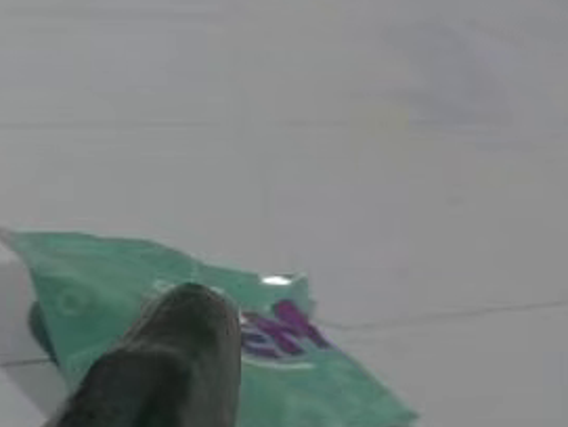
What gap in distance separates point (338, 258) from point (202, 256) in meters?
0.04

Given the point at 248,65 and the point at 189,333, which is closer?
the point at 189,333

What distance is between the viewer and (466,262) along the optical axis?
0.25 m

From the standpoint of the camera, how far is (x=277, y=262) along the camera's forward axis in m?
0.24

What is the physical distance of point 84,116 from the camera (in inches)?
11.82

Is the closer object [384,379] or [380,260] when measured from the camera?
[384,379]

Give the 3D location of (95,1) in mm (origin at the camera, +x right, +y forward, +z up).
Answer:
(-84, 394, 95)

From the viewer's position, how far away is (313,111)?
325 mm

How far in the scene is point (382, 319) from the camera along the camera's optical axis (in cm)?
22.5

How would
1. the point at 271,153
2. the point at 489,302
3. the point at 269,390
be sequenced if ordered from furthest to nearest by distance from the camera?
1. the point at 271,153
2. the point at 489,302
3. the point at 269,390

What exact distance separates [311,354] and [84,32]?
21.5 cm

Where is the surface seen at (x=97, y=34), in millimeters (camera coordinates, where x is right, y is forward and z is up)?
(-76, 362, 73)

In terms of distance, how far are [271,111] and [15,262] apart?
0.13m

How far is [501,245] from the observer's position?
26.3cm

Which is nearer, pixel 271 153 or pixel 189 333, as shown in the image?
pixel 189 333

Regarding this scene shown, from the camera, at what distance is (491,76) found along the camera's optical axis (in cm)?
38.1

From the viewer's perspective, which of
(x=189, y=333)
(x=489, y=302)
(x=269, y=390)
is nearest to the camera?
(x=189, y=333)

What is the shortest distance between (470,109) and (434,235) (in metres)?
0.10

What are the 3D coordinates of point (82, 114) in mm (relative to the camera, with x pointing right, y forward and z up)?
(-69, 302, 34)

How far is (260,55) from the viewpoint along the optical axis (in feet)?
1.20

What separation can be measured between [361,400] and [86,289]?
67mm

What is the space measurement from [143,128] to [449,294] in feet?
0.40

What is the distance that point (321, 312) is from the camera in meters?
0.22
